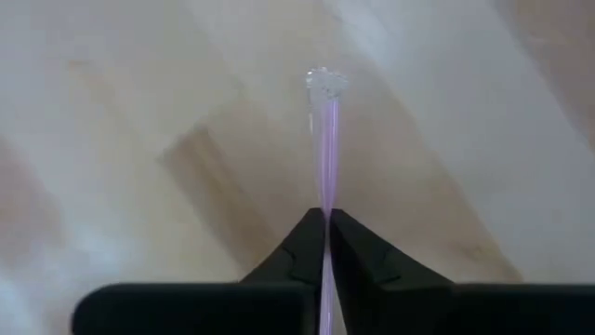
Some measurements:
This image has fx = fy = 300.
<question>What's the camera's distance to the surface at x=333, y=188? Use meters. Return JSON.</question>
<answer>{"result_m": 0.119}</answer>
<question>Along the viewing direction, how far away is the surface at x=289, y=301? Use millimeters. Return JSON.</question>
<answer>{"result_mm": 36}</answer>
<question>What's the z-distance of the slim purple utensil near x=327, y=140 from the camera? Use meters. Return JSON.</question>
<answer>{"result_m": 0.117}</answer>
